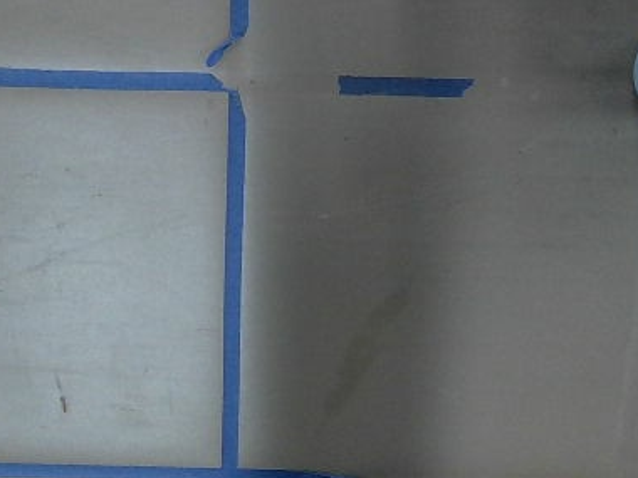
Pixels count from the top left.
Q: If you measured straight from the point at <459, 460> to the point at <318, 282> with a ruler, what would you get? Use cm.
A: 14.4
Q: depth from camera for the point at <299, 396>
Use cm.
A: 47.2
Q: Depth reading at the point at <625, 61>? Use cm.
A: 44.2
